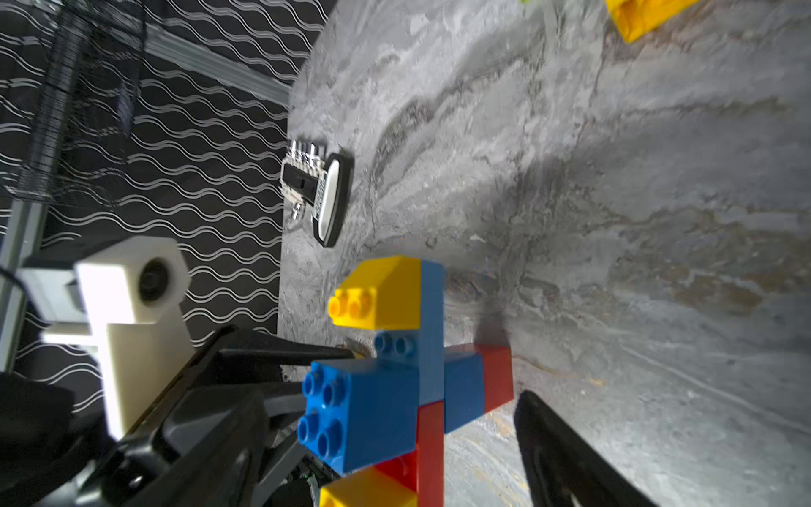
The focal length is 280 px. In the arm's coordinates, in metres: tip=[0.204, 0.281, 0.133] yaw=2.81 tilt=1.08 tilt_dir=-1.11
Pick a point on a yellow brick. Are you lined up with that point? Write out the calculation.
Yellow brick: at (376, 300)
Going straight down, the gripper lands at: (564, 368)
Offset right in the picture ≈ -0.007 m
Offset up in the picture ≈ 0.033 m
Picture right, in the arm's axes = (cos(yaw), sin(yaw)) = (cos(2.81), sin(2.81)) = (-0.946, 0.326)
Picture up, in the arm's axes = (-sin(yaw), cos(yaw)) = (-0.326, -0.946)
Move = offset right · picture right + offset up · picture up = -0.007 · (-0.946, 0.326) + 0.033 · (-0.326, -0.946) = (-0.004, -0.034) m
Goal = tip + move = (0.204, 0.281) + (-0.004, -0.034) = (0.200, 0.247) m
Length of the move = √((-0.004)² + (-0.034)²) = 0.034 m
Lined up (within 0.02 m)? 0.034 ≥ 0.02, so no
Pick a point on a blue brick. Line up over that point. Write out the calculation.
Blue brick: at (359, 421)
Going straight down, the gripper lands at: (564, 368)
Offset right in the picture ≈ -0.012 m
Offset up in the picture ≈ -0.005 m
Picture right, in the arm's axes = (cos(yaw), sin(yaw)) = (cos(2.81), sin(2.81)) = (-0.946, 0.326)
Picture up, in the arm's axes = (-sin(yaw), cos(yaw)) = (-0.326, -0.946)
Move = offset right · picture right + offset up · picture up = -0.012 · (-0.946, 0.326) + (-0.005) · (-0.326, -0.946) = (0.013, 0.001) m
Goal = tip + move = (0.204, 0.281) + (0.013, 0.001) = (0.217, 0.282) m
Length of the move = √(0.013² + 0.001²) = 0.013 m
Lined up before moving (within 0.02 m)? 0.013 < 0.02, so yes
